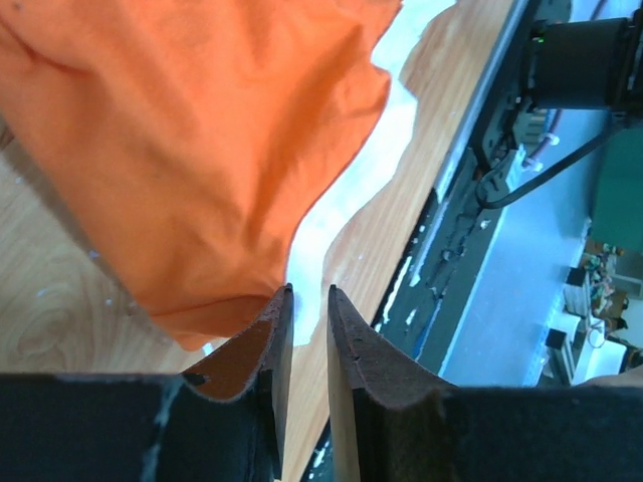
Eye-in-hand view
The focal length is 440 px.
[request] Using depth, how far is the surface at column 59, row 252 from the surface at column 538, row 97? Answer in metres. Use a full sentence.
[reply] The segment joining the surface at column 59, row 252 and the surface at column 538, row 97 has a length of 0.346 metres.
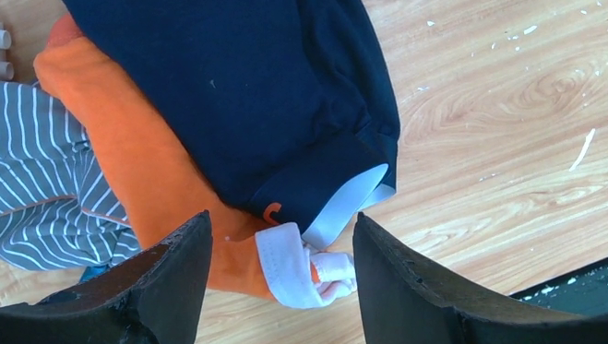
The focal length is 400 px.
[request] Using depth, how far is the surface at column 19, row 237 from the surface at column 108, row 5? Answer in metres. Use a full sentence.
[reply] The segment joining the surface at column 19, row 237 and the surface at column 108, row 5 has a length of 0.121 metres.
